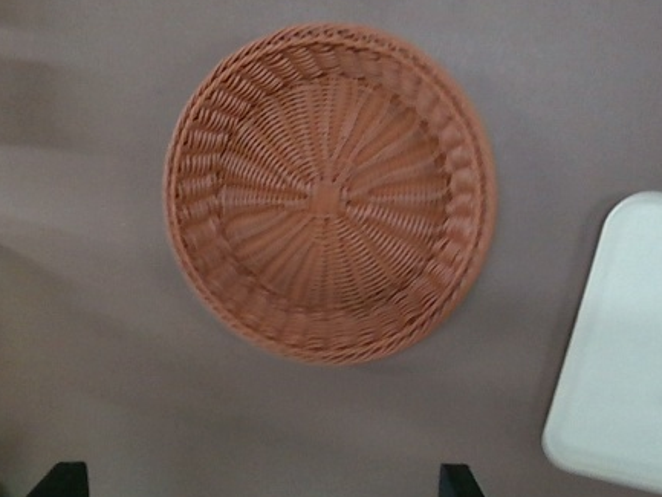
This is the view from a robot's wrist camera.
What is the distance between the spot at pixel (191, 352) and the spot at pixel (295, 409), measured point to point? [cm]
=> 12.6
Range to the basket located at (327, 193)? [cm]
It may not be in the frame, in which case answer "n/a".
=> 55.7
